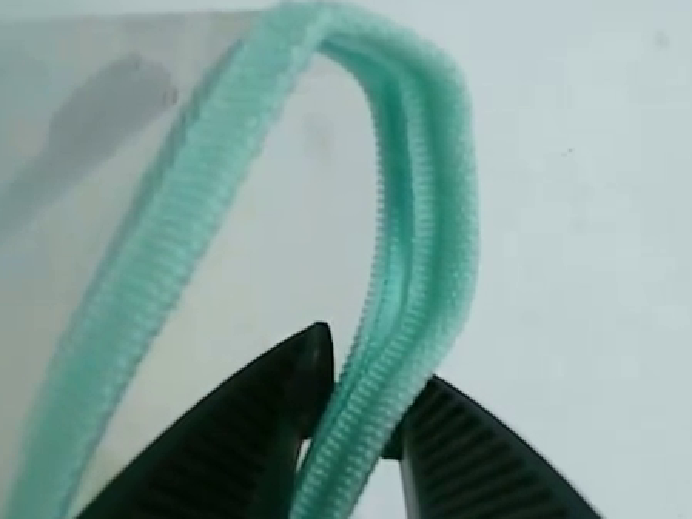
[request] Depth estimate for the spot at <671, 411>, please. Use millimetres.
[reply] 250
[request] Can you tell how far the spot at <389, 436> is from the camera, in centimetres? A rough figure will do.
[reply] 10
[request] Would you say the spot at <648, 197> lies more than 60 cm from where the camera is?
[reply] No.
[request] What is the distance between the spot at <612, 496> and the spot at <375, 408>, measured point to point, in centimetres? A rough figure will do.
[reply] 19
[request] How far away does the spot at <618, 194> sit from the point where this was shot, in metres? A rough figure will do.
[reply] 0.24
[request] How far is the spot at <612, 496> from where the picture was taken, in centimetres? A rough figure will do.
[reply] 25
